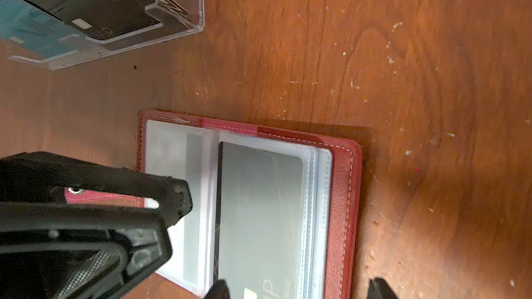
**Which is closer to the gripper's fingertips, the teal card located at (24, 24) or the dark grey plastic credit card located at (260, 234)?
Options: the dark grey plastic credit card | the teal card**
the dark grey plastic credit card

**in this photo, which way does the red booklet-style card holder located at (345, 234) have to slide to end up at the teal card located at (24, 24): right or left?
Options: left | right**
left

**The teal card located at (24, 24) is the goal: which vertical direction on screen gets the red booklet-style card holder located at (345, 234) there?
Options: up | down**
up

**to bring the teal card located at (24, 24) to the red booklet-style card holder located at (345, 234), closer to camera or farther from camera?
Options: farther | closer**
closer

